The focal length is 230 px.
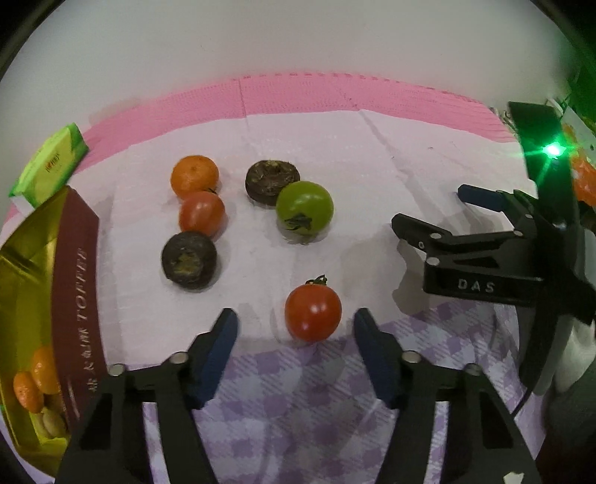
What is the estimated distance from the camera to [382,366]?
0.07m

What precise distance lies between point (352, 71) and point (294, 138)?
262mm

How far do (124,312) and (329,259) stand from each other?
0.495 ft

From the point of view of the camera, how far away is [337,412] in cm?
10.9

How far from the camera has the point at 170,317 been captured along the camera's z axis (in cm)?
12.8

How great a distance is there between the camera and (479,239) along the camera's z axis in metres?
0.10

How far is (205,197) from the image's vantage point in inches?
5.49

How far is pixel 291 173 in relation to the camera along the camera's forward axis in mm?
160

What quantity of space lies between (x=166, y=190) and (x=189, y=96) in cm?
20.8

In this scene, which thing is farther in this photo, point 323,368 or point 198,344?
point 323,368

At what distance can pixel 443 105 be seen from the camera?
1.016ft

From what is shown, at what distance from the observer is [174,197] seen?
17.1 cm

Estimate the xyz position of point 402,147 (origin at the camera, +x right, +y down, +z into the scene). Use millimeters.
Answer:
(118, -118, 219)

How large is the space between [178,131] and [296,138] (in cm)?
14.1

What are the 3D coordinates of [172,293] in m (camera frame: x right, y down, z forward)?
(-0.082, 0.027, 0.135)

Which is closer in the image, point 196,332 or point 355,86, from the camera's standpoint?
point 196,332
